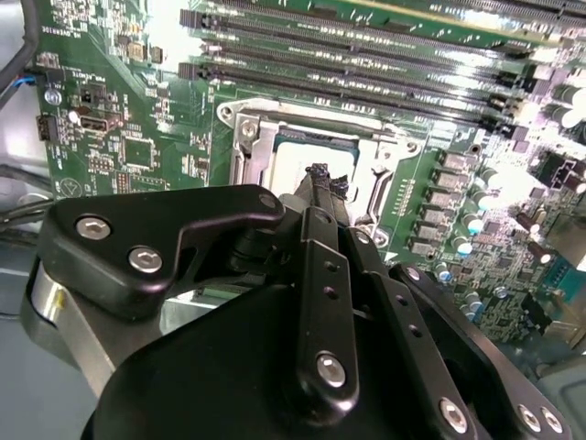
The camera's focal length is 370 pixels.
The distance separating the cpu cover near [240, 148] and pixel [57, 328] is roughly 125 millimeters.
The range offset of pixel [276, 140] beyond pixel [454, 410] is 114 millimeters.
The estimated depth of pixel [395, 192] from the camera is 195 millimeters.
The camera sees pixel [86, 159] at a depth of 196 millimeters.
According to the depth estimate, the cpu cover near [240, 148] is 183 millimeters from the camera.
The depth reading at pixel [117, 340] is 66 millimeters.
